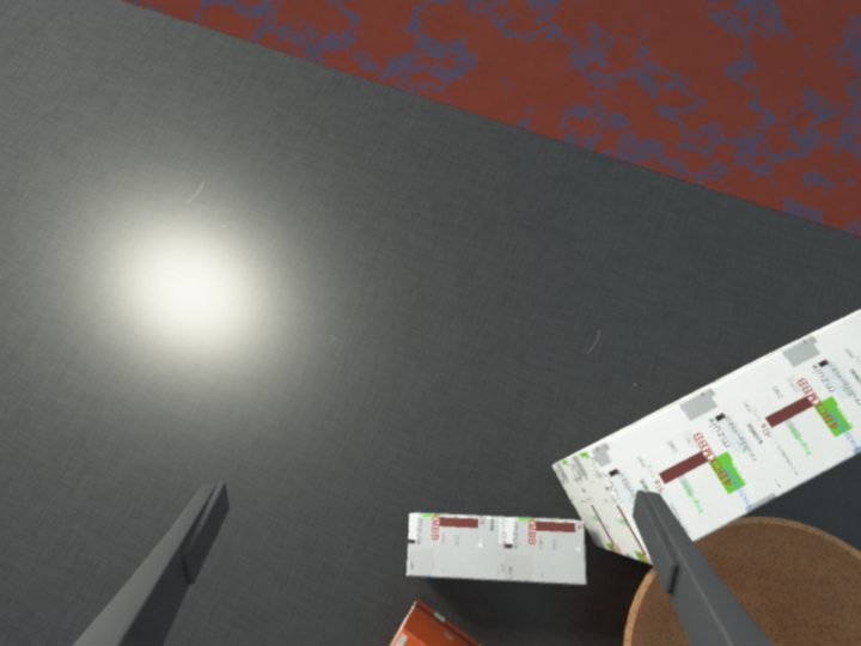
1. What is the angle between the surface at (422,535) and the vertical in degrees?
90°
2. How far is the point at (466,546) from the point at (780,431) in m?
0.160 metres
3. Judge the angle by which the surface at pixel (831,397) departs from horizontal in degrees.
0°
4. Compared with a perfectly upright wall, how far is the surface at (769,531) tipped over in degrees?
20°
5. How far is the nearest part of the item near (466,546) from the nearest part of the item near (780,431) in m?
0.005 metres
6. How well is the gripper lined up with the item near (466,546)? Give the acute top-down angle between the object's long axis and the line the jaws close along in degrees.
1°
